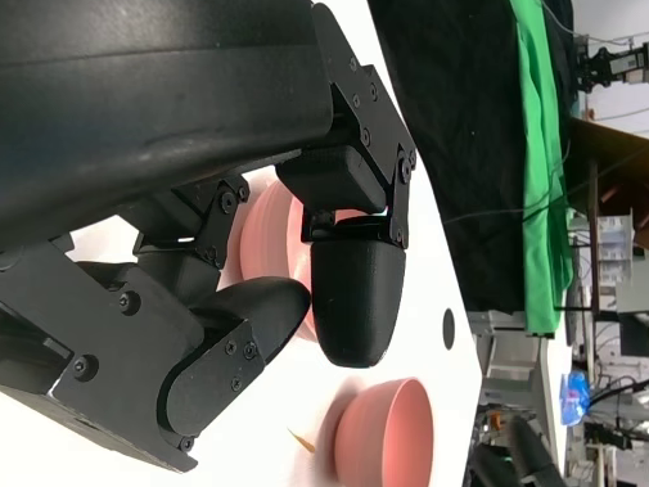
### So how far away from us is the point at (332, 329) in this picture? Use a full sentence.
The estimated depth of the point at (332, 329) from the camera is 142 mm.

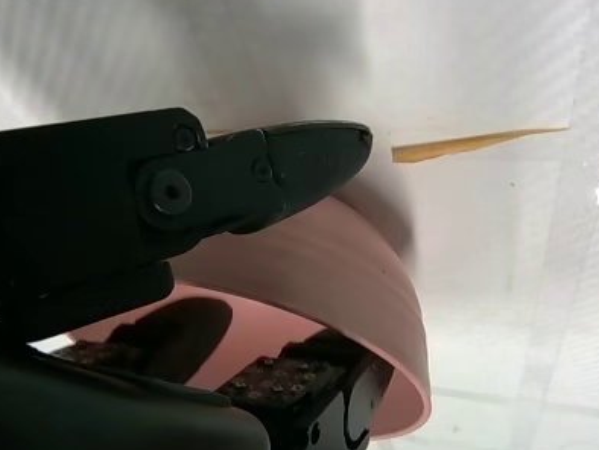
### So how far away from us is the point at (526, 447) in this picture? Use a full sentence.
The estimated depth of the point at (526, 447) from the camera is 406 mm.

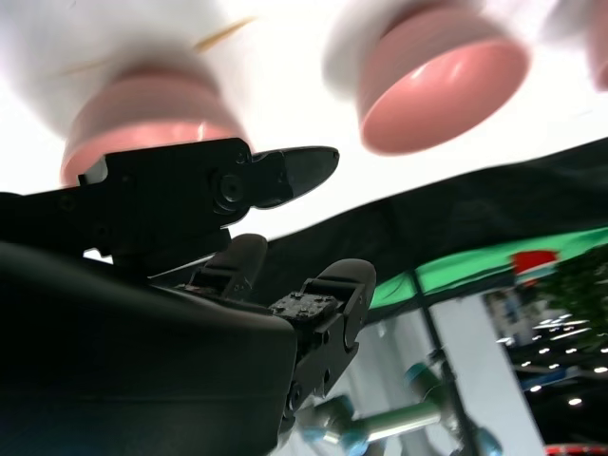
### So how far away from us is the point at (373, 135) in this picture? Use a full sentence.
The estimated depth of the point at (373, 135) from the camera is 314 mm.

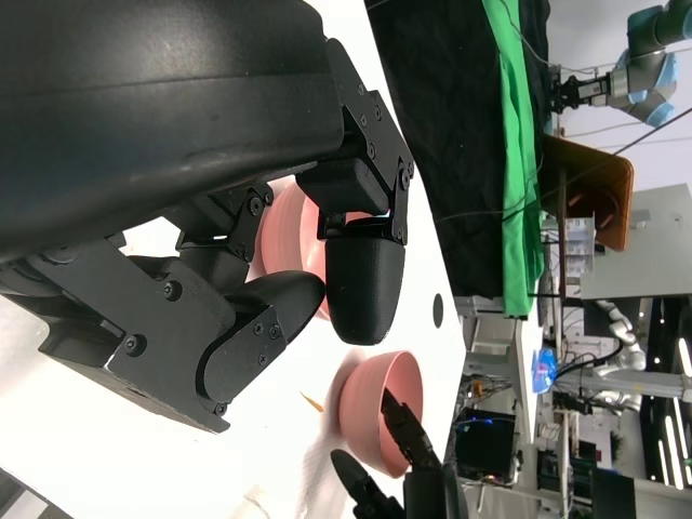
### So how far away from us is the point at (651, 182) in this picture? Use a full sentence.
The estimated depth of the point at (651, 182) from the camera is 2101 mm.

